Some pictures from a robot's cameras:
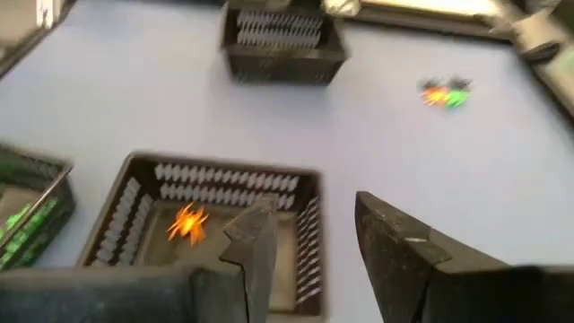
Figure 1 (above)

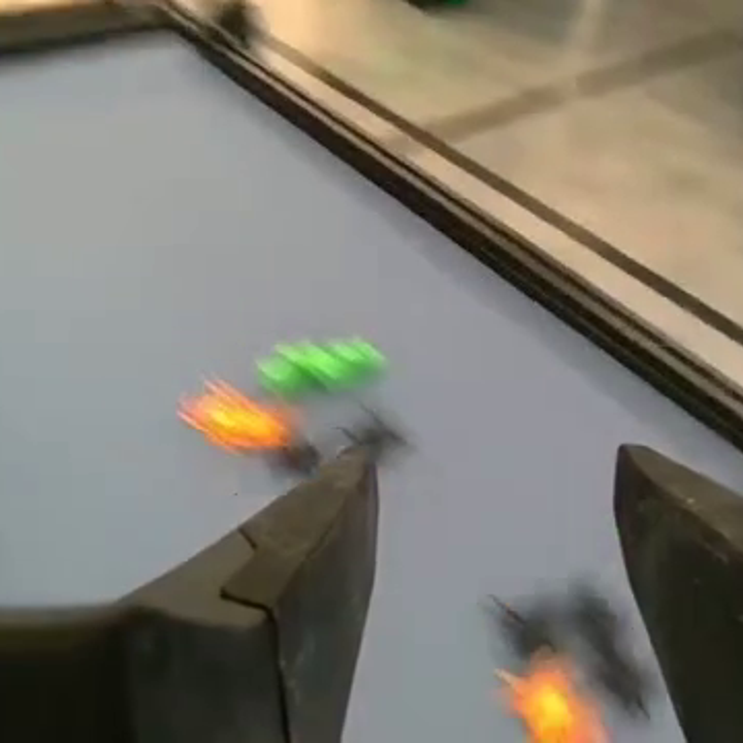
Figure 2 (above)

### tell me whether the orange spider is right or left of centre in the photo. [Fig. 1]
Left.

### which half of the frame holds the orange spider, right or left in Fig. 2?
Left.

